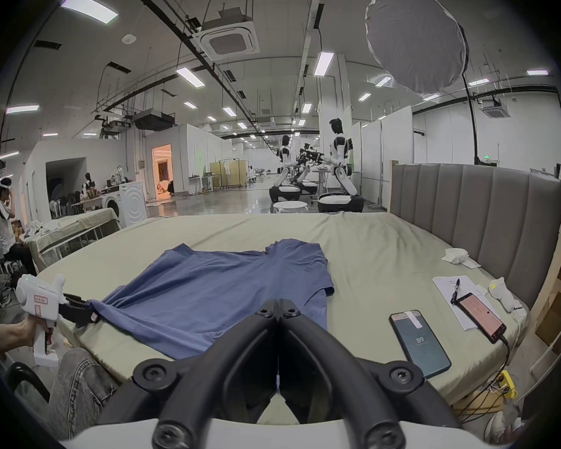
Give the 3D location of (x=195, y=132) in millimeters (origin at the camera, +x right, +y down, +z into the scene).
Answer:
(-3711, -3998, 6601)

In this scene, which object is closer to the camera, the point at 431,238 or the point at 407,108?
the point at 431,238

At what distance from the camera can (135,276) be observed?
0.45m

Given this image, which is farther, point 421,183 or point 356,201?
point 356,201

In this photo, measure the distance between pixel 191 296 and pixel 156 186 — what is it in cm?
841.6

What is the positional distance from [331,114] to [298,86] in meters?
2.06

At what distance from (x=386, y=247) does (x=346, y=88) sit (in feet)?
21.70

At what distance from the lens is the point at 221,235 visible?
828 mm

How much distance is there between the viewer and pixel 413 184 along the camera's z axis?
32.31 inches

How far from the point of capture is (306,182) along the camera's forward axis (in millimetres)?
5201

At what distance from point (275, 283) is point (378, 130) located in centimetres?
366.5

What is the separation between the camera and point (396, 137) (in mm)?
2309

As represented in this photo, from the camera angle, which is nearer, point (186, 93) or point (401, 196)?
point (401, 196)

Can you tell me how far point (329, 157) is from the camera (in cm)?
234.7

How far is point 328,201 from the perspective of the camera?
2.59 m

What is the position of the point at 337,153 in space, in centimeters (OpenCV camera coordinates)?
(82.0, -102.3, 235.6)

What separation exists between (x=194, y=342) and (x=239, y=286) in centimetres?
19.5

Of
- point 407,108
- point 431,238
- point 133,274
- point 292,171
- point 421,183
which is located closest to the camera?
point 133,274

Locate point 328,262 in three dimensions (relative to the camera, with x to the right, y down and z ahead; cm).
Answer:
(15.0, 12.0, 54.6)

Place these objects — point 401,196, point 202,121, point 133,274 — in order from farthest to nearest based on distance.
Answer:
point 202,121, point 401,196, point 133,274

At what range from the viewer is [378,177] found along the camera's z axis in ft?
10.38

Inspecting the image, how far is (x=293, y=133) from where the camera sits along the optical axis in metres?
7.65

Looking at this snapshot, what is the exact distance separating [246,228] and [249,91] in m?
8.74
